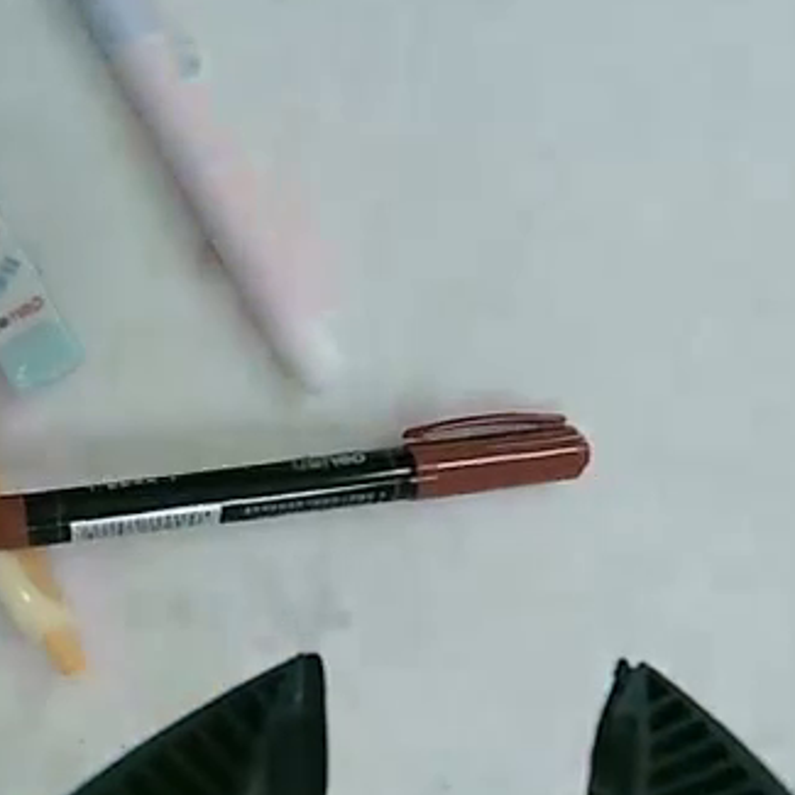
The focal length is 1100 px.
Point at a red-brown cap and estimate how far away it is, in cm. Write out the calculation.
Location: (497, 451)
Endpoints: (417, 462), (585, 439)
Apparent span = √((585 − 417)² + (462 − 439)²) = 170 px
Actual span ≈ 3.6 cm
Depth = focal length × actual span / apparent span = 1100 × 3.6 / 170 = 23.3 cm
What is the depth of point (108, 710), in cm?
22.0
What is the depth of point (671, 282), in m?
0.236
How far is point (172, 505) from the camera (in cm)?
20.7
